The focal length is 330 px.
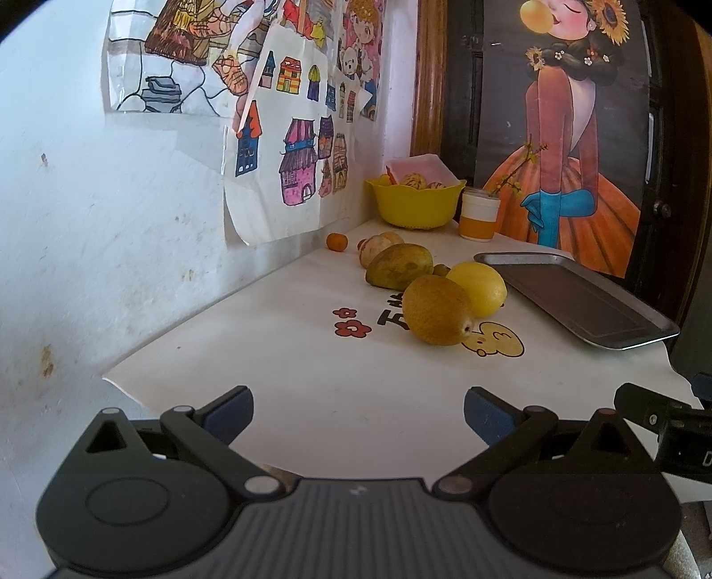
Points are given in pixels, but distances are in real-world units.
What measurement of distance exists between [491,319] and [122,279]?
13.21 inches

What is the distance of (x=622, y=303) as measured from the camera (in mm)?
371

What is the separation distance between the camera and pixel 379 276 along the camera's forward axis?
35.9 cm

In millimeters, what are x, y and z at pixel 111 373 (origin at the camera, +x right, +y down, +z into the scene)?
(-177, 46, 185)

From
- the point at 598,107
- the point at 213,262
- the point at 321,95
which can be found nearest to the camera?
the point at 213,262

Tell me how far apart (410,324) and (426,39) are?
31.02 inches

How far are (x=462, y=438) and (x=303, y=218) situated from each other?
345 mm

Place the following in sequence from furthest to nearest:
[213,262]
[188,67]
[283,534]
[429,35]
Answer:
[429,35], [213,262], [188,67], [283,534]

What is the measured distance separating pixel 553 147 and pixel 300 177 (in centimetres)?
85.1

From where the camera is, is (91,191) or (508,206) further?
(508,206)

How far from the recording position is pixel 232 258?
1.060 feet

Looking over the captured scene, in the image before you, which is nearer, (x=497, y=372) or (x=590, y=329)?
(x=497, y=372)

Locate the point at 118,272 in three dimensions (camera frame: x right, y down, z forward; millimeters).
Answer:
(-173, -26, 192)

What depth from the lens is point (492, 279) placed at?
30.2cm

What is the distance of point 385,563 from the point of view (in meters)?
0.039

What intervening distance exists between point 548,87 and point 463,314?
3.205 ft

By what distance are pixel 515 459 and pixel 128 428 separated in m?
0.100

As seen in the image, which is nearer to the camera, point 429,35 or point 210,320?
point 210,320

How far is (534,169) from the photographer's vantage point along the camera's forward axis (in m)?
0.850

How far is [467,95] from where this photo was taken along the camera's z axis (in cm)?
82.7

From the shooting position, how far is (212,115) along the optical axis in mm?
237

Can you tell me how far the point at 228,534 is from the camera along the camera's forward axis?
43mm

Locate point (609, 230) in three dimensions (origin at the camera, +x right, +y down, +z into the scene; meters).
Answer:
(0.819, -0.255, 0.830)
